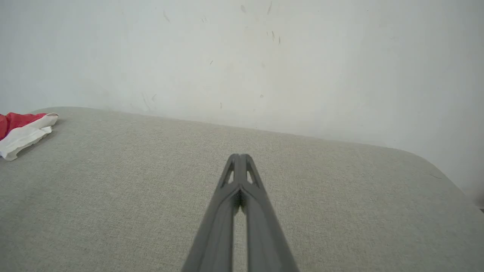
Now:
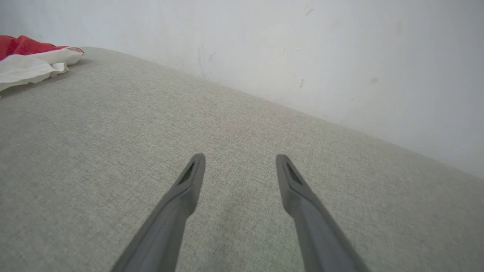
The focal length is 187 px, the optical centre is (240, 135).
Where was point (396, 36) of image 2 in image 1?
[262, 70]
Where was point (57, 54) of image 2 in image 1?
[42, 121]
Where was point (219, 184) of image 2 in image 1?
[167, 169]
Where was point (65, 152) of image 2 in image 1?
[83, 174]
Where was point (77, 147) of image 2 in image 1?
[88, 170]
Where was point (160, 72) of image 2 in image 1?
[118, 118]
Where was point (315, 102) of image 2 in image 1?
[232, 116]
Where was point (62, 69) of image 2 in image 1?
[50, 131]
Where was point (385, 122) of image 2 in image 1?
[276, 119]
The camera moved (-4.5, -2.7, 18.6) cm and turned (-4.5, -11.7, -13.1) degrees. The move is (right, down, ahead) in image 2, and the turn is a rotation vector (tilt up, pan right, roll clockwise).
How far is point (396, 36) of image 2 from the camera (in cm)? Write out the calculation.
Same point in image 1: (262, 70)
Lens distortion: too large to triangulate
Estimated depth ≈ 28.6 cm
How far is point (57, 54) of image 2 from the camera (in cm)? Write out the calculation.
Same point in image 1: (42, 121)
Lens distortion: too large to triangulate
Estimated depth ≈ 26.6 cm
